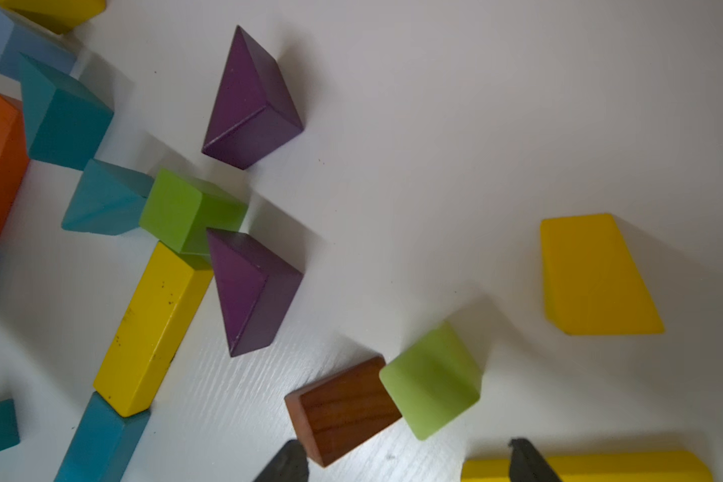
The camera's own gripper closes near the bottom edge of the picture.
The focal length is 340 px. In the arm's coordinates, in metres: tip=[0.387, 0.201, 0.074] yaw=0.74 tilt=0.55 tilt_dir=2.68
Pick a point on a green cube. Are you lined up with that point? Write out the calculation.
Green cube: at (433, 378)
Going straight down, the gripper lands at: (425, 413)
Offset right in the image ≈ 0.004 m
Offset up in the image ≈ 0.013 m
Image right, in the arm's axes = (cos(yaw), sin(yaw)) = (cos(0.74), sin(0.74)) = (0.738, 0.674)
Image up, in the arm's axes = (-sin(yaw), cos(yaw)) = (-0.674, 0.738)
Move = offset right × image right + offset up × image up = 0.004 × (0.738, 0.674) + 0.013 × (-0.674, 0.738) = (-0.006, 0.012) m
Goal = tip + move = (0.387, 0.201) + (-0.006, 0.012) = (0.381, 0.213) m
Length of the move = √((-0.006)² + 0.012²) = 0.013 m
Lined up (within 0.02 m)? 0.013 < 0.02, so yes
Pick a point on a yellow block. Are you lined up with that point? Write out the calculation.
Yellow block: at (175, 280)
Going straight down, the gripper lands at: (425, 413)
Offset right in the image ≈ -0.137 m
Offset up in the image ≈ 0.048 m
Image right, in the arm's axes = (cos(yaw), sin(yaw)) = (cos(0.74), sin(0.74)) = (0.738, 0.674)
Image up, in the arm's axes = (-sin(yaw), cos(yaw)) = (-0.674, 0.738)
Move = offset right × image right + offset up × image up = -0.137 × (0.738, 0.674) + 0.048 × (-0.674, 0.738) = (-0.133, -0.057) m
Goal = tip + move = (0.387, 0.201) + (-0.133, -0.057) = (0.254, 0.144) m
Length of the move = √((-0.133)² + (-0.057)²) = 0.145 m
Lined up (within 0.02 m)? 0.145 ≥ 0.02, so no
